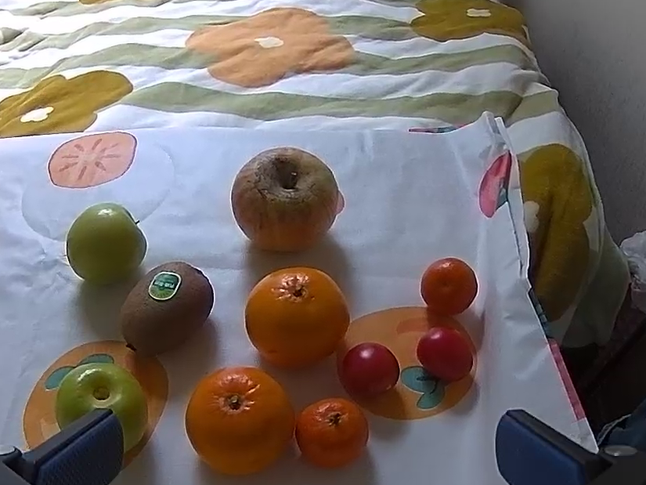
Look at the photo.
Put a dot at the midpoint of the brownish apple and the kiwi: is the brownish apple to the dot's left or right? right
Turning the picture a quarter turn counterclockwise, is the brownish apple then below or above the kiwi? above
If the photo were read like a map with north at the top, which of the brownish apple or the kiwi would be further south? the kiwi
